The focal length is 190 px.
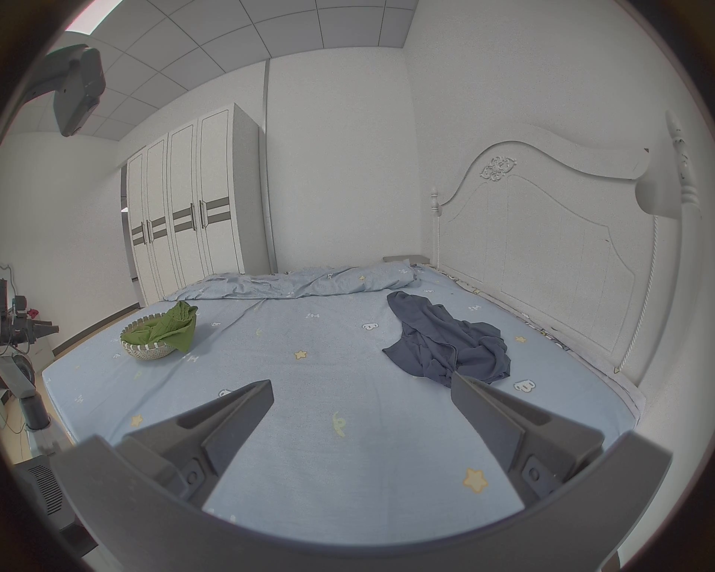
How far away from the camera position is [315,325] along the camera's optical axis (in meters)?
0.63

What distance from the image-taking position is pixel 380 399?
0.33m

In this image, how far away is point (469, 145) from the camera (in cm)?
76.1

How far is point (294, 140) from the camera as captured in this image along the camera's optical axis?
1605 mm

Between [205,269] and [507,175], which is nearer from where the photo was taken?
[507,175]

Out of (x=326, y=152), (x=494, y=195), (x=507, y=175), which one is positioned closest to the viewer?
(x=507, y=175)

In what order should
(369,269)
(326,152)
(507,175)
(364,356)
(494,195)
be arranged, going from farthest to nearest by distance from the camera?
(326,152) > (369,269) > (494,195) > (507,175) > (364,356)

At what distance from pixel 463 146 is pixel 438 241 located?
0.65 m

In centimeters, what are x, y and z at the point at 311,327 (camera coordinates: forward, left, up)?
(62.5, 15.0, -13.5)

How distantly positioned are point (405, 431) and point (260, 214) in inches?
80.18

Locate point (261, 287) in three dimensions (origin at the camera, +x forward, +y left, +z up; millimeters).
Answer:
(975, 511, -5)

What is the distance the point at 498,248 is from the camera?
69.1 cm

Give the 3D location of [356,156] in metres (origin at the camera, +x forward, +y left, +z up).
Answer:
(1.673, 0.006, 1.276)

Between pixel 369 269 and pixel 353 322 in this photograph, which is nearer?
pixel 353 322

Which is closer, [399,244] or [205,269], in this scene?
[205,269]

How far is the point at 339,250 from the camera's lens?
1937 millimetres

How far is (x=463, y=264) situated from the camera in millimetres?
994

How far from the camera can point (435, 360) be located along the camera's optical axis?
1.217 ft

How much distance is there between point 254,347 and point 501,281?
939 mm

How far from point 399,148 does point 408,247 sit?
3.323 feet

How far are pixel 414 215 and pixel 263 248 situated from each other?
156.2 cm

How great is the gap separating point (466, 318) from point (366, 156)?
1.77 m

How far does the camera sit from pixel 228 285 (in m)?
1.00
